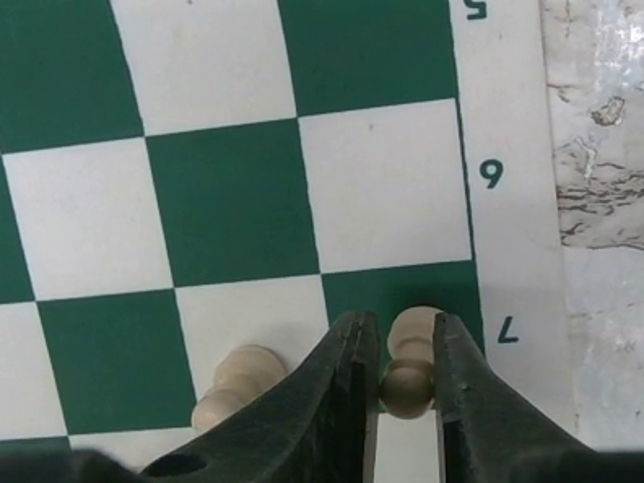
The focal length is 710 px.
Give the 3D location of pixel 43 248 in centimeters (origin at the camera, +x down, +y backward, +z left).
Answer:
(0.2, -18.5, 6.7)

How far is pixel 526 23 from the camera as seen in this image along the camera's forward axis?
0.481 feet

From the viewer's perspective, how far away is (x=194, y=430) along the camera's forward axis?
188mm

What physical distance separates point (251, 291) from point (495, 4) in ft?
0.286

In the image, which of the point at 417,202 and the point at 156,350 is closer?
the point at 417,202

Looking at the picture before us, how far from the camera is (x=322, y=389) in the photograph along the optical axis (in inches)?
3.93

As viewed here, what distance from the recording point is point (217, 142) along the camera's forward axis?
6.63 inches

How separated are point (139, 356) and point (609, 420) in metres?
0.118

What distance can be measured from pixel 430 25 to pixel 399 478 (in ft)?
0.363

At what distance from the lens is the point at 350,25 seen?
0.155m

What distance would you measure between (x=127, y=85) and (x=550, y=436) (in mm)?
129

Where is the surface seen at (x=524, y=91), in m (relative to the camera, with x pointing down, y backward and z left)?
(-0.033, -0.150, -0.044)

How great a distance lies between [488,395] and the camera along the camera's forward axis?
94 millimetres

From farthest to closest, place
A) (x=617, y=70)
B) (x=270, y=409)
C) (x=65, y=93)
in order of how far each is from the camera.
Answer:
(x=65, y=93) → (x=617, y=70) → (x=270, y=409)

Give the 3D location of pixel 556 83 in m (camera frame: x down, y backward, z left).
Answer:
(-0.035, -0.150, -0.052)

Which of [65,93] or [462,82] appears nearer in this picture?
[462,82]

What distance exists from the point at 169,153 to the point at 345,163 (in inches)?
1.64

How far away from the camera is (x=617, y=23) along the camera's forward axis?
0.472 ft

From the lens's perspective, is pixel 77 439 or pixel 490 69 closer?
pixel 490 69

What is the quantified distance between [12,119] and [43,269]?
0.037m

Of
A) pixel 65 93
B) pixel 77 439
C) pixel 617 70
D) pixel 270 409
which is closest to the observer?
pixel 270 409

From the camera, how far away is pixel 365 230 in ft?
0.542

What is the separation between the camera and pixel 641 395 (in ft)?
0.526
